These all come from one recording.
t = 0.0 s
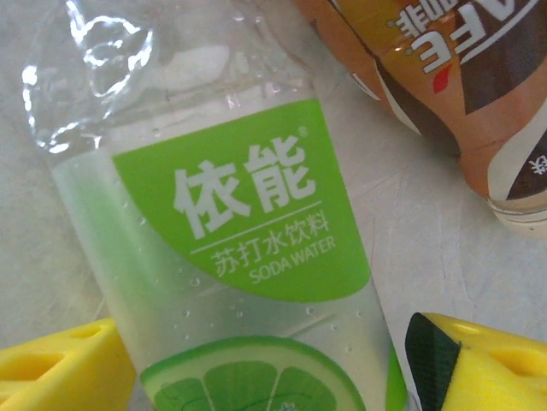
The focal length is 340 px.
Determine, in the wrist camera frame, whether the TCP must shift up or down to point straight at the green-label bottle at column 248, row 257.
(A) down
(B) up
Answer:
B
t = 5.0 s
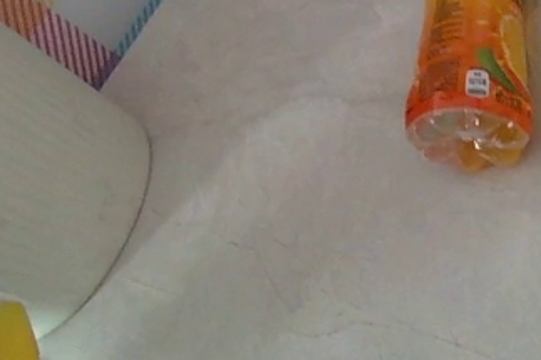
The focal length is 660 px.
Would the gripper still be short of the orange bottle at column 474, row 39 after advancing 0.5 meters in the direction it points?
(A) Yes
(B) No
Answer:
B
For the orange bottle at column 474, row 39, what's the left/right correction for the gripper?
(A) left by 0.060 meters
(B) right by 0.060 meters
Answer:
B
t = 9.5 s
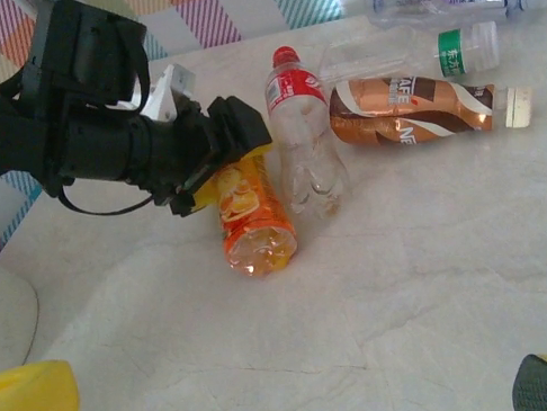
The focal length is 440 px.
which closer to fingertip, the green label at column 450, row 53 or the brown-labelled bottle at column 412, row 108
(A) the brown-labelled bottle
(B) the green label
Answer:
A
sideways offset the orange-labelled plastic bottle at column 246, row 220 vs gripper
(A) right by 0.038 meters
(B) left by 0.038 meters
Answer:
B
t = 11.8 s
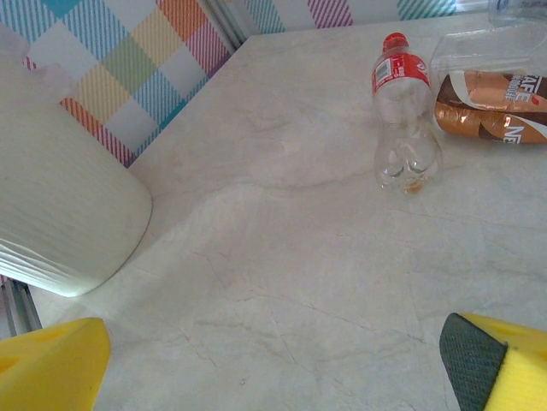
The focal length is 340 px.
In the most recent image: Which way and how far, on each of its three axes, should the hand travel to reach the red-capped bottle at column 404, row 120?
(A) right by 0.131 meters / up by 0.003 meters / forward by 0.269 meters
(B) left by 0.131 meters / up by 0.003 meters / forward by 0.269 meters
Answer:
A
